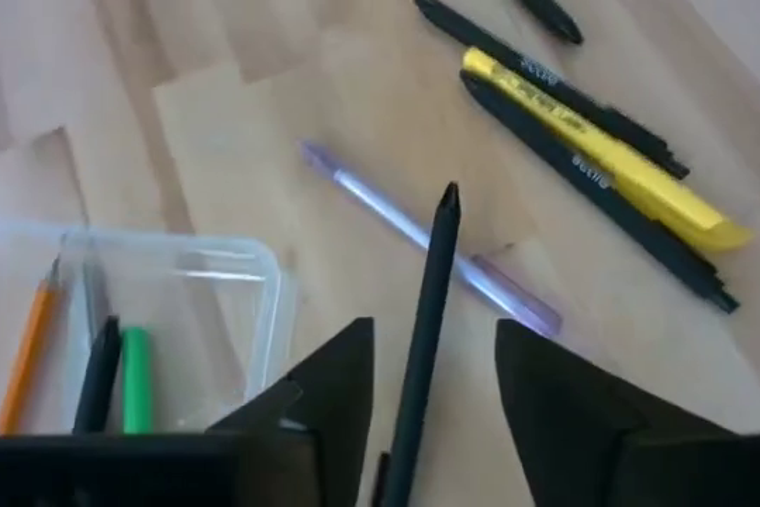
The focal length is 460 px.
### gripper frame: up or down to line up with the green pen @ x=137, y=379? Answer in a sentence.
In gripper coordinates, the vertical direction toward the green pen @ x=137, y=379 is down.

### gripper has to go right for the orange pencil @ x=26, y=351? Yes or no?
No.

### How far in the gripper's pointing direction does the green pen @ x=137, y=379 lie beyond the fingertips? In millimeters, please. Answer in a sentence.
The remaining forward travel before the fingers are even with the green pen @ x=137, y=379 is 54mm.

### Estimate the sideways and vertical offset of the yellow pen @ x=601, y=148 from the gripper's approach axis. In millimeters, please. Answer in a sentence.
The in-plane displacement from the gripper axis to the yellow pen @ x=601, y=148 amounts to 74mm right and 34mm up.

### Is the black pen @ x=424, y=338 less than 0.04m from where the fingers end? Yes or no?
No.

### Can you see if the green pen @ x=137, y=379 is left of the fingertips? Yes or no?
Yes.

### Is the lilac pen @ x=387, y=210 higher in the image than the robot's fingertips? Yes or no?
Yes.

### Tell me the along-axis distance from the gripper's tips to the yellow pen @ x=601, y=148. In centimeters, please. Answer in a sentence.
To be level with the yellow pen @ x=601, y=148, the gripper must still advance 9.3cm.

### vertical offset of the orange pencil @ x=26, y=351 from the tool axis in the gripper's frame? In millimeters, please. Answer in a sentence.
The TCP, moving up or down in the gripper frame to center on the orange pencil @ x=26, y=351, needs to go 44mm down.

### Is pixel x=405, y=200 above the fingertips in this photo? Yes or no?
Yes.

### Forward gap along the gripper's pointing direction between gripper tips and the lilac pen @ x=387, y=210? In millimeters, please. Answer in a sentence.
The forward offset of the lilac pen @ x=387, y=210 from the gripper's fingertips along the gripper's axis is 96mm.

